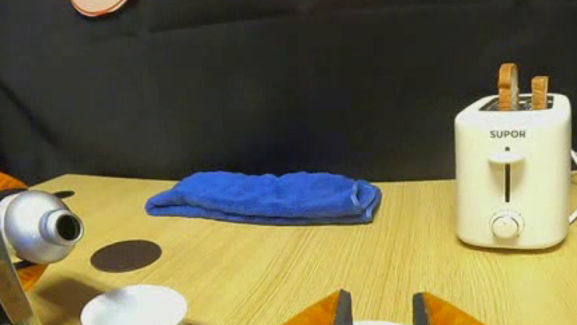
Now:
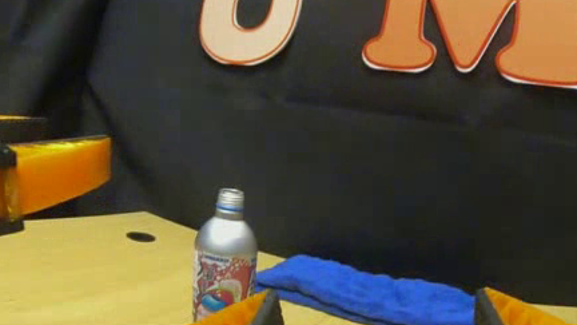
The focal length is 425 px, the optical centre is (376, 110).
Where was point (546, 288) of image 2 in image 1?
[423, 159]
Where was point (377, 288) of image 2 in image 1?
[259, 187]
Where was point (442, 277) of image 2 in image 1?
[321, 166]
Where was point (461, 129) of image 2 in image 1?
[298, 21]
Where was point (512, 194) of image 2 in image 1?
[360, 73]
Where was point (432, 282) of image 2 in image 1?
[312, 173]
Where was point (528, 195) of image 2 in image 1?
[375, 71]
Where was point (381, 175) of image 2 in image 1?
[241, 81]
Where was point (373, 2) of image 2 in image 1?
out of view
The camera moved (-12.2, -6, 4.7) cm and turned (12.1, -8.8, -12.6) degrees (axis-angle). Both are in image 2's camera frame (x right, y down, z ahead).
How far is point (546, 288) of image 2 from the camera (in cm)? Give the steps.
Same point in image 1: (423, 159)
Lens distortion: too large to triangulate
Estimated depth: about 54.9 cm
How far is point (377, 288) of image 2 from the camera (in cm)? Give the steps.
Same point in image 1: (259, 187)
Lens distortion: too large to triangulate
Estimated depth: about 56.3 cm
